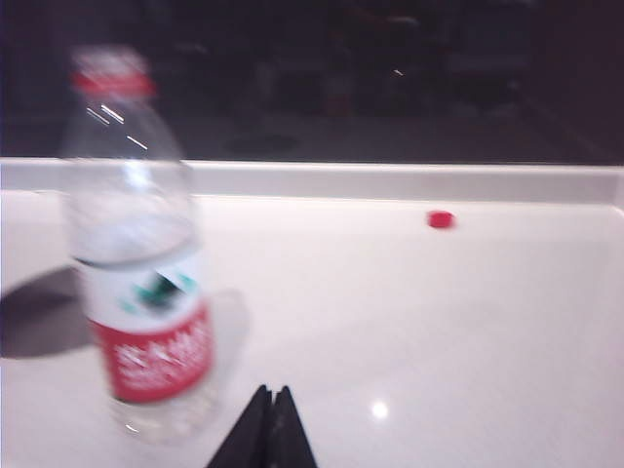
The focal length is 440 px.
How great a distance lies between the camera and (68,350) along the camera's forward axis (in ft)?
1.18

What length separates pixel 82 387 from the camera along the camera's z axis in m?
0.32

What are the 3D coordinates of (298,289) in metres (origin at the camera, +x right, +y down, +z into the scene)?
(-0.019, 0.056, 0.441)

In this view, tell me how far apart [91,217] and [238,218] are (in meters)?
0.41

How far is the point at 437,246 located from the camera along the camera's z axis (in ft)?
1.73

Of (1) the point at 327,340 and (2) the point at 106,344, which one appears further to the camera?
(1) the point at 327,340

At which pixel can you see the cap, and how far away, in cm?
[441,219], 58.3 cm

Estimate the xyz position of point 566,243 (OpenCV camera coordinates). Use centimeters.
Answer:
(29.6, 1.3, 52.9)

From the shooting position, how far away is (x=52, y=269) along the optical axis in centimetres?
48.9

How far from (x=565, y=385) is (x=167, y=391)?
0.27m

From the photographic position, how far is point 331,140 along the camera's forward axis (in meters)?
0.68

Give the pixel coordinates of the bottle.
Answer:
[137, 264]

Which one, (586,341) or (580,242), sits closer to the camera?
(586,341)

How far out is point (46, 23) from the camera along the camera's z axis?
0.68 m

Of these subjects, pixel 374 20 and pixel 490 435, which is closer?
pixel 490 435

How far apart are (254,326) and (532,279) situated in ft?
0.93

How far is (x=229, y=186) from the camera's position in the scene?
0.70 meters

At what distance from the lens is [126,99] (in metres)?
0.20

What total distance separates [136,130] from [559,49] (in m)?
0.58
